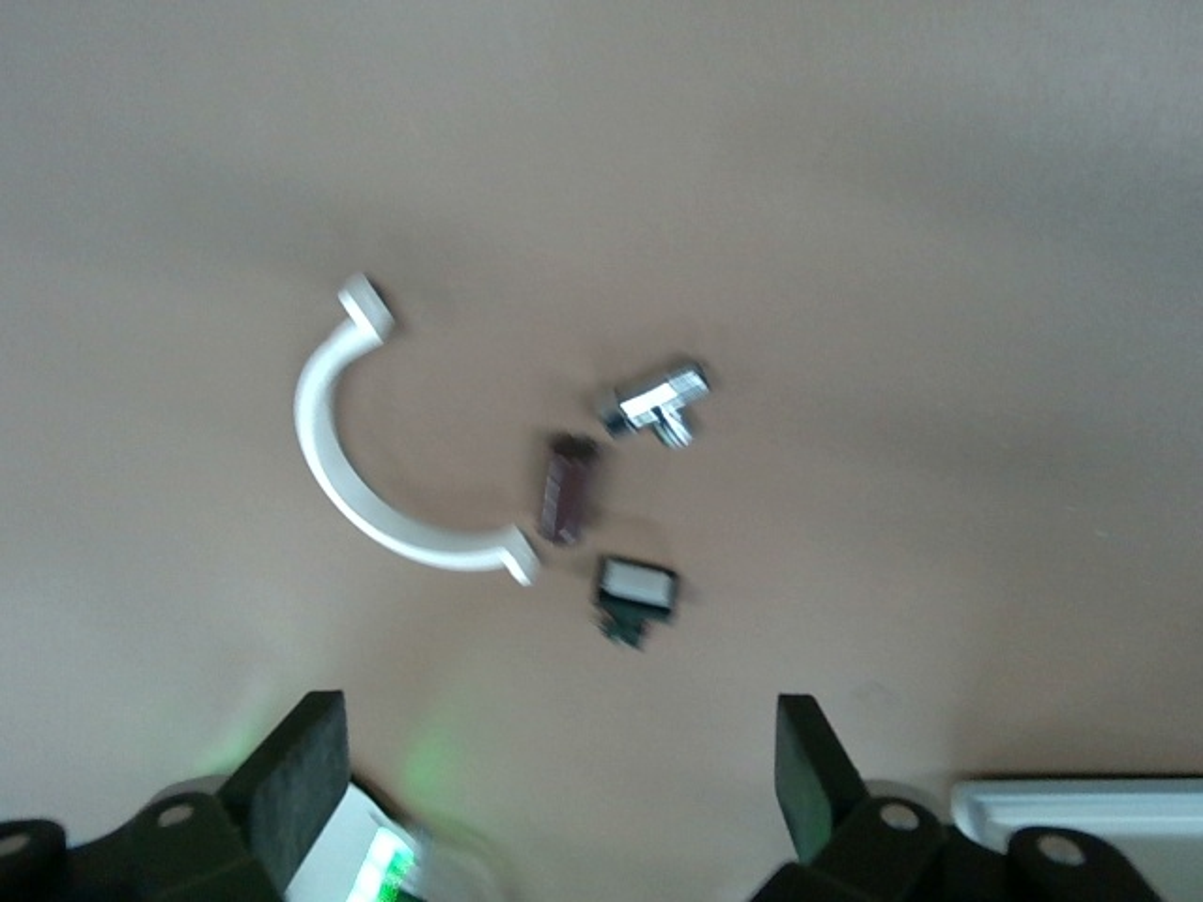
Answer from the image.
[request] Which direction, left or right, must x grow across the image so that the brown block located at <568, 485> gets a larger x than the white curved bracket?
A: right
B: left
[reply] A
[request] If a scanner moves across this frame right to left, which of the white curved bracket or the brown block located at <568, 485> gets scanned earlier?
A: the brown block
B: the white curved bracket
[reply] A
